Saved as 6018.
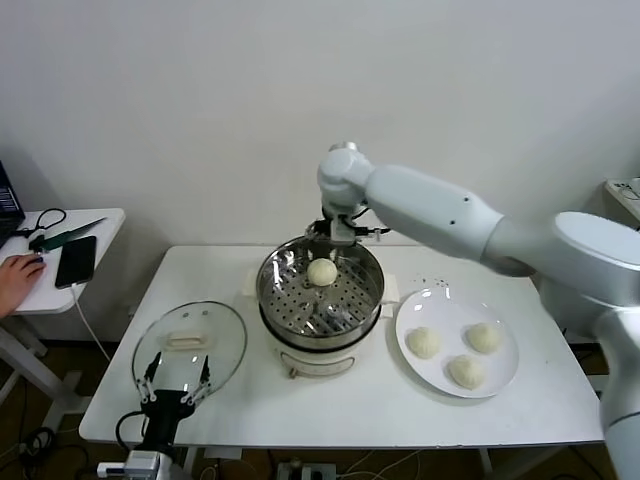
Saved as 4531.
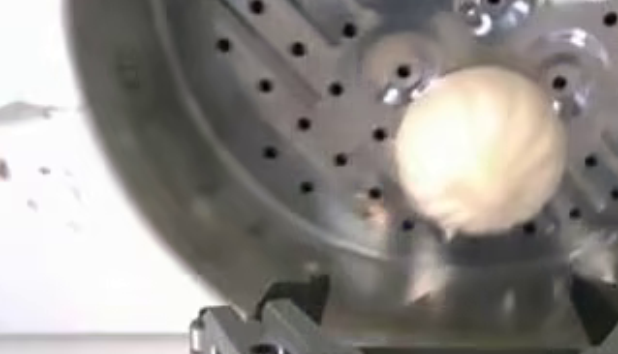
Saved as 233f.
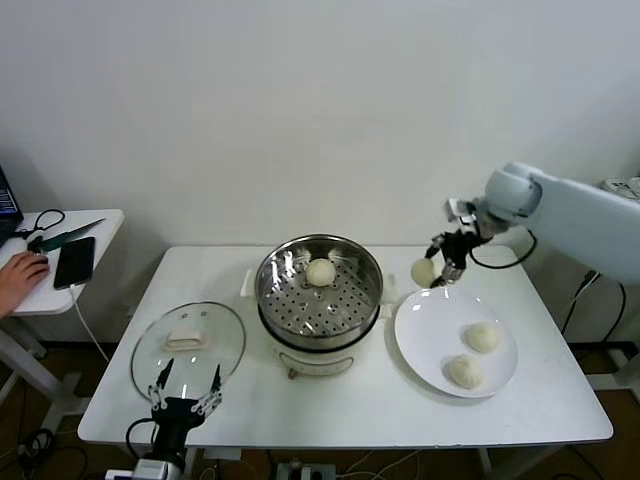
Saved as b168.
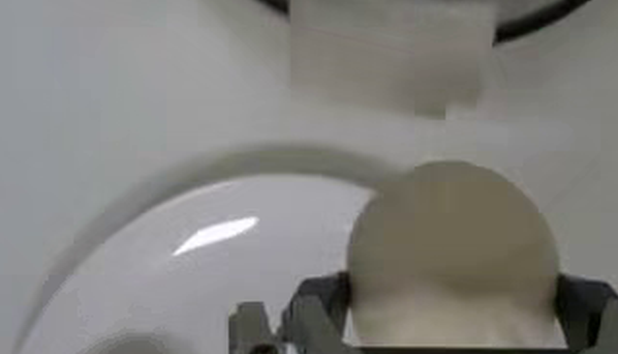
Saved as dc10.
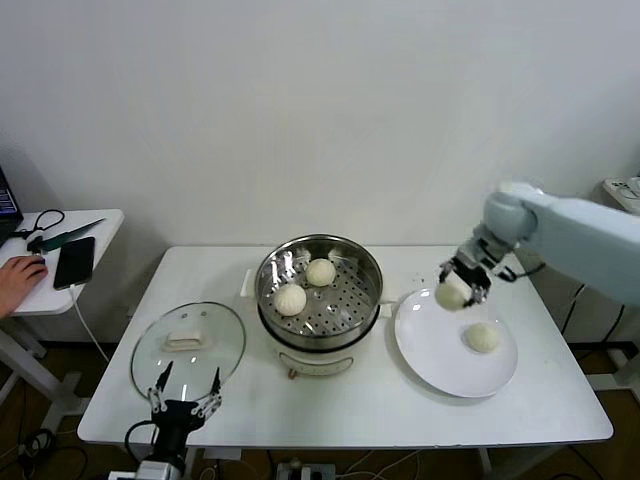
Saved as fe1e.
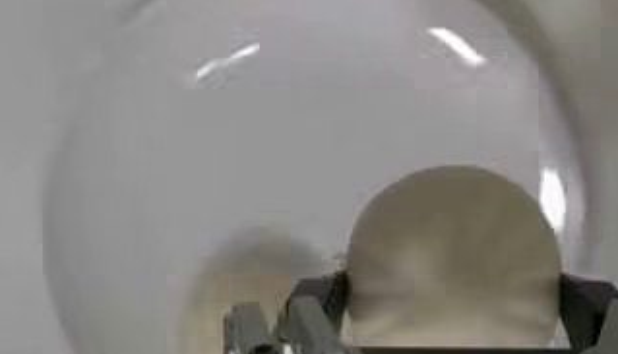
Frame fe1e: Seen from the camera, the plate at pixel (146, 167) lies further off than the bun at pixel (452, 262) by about 7in.
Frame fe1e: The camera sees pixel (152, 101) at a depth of 15in.
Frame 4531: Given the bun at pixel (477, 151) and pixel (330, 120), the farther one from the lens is pixel (330, 120).
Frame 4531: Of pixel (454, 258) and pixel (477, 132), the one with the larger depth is pixel (454, 258).
